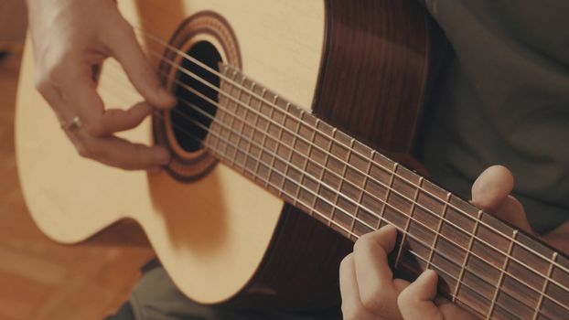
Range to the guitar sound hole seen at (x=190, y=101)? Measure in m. ~0.788 m.
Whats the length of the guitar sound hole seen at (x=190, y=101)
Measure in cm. ~8.5 cm.
